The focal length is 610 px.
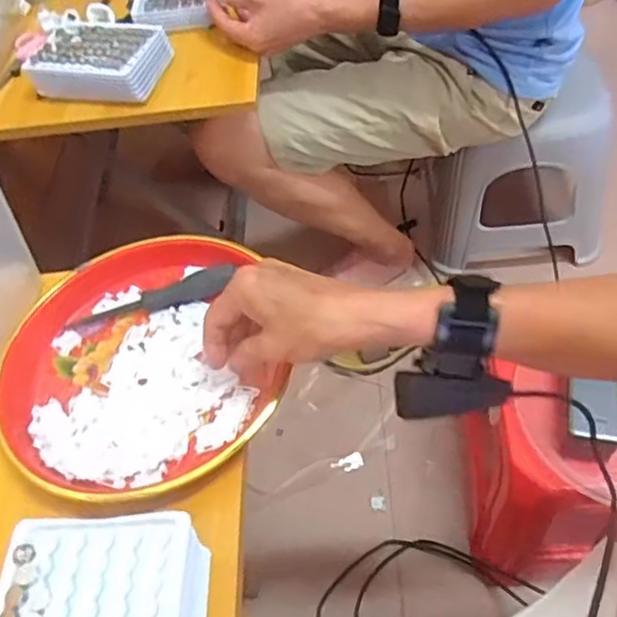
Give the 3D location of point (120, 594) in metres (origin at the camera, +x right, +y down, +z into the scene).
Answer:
(-0.096, 0.148, 0.333)

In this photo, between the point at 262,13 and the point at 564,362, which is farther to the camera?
the point at 262,13

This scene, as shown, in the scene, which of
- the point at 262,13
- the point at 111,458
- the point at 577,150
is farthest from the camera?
the point at 577,150

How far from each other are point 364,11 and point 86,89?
0.318 metres

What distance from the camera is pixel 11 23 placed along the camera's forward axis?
0.837 m

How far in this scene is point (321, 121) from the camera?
76.6cm

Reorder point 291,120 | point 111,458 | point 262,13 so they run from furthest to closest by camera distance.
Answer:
point 291,120
point 262,13
point 111,458

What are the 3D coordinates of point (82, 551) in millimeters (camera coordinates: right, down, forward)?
(-121, 131, 349)

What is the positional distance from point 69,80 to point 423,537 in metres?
0.726

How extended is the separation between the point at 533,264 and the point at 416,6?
61.0 centimetres

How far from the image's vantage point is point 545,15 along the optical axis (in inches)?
27.37

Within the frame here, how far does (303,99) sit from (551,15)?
1.032 ft

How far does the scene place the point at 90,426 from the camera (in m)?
0.455

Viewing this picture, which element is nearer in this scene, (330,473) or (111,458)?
(111,458)

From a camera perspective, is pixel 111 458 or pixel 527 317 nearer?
pixel 527 317

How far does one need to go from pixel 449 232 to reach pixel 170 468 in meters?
0.751

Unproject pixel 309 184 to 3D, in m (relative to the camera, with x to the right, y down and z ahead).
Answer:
(0.004, -0.173, 0.853)

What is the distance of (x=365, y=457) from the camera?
941 mm

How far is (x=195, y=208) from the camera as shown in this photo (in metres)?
1.362

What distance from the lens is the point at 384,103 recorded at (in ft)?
2.494

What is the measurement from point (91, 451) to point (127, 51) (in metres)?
0.454

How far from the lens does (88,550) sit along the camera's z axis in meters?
0.349

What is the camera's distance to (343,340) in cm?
35.7
